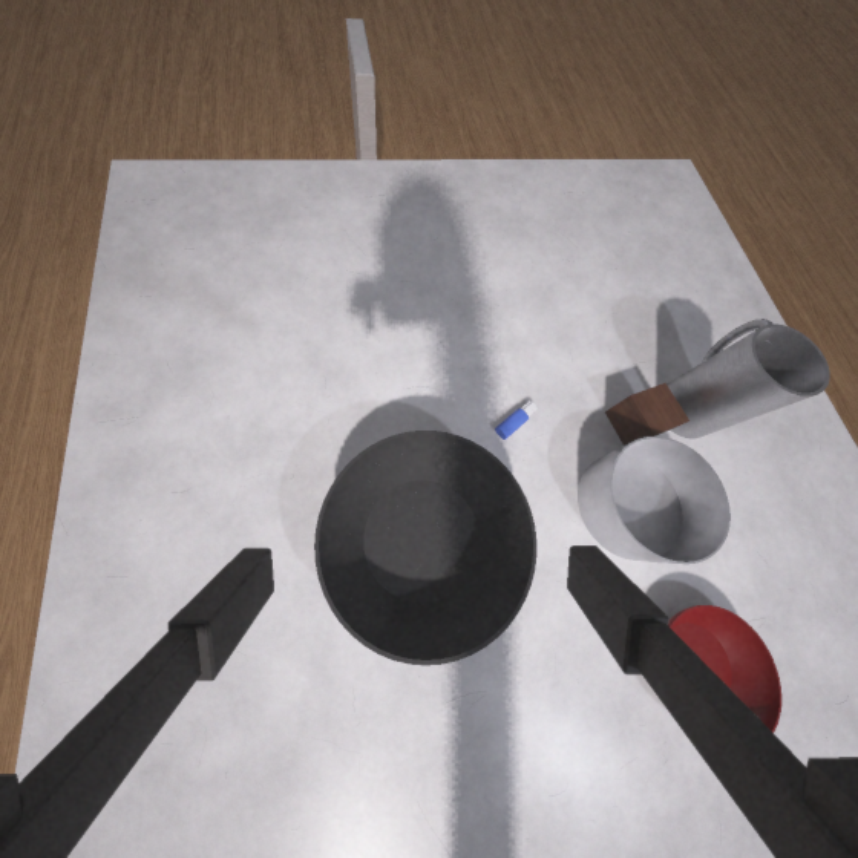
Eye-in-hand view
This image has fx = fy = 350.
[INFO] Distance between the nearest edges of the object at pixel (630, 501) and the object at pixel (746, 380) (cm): 5
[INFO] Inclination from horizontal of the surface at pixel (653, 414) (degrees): 1
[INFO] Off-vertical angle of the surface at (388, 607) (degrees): 34
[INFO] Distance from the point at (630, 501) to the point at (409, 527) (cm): 22
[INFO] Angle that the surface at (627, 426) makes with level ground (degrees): 90
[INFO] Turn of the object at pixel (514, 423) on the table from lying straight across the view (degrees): 41
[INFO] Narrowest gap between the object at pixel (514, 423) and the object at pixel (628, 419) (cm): 8
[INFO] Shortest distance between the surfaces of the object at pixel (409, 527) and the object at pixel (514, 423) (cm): 6
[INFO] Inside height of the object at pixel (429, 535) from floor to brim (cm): 5
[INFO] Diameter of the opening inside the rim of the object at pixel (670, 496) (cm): 10
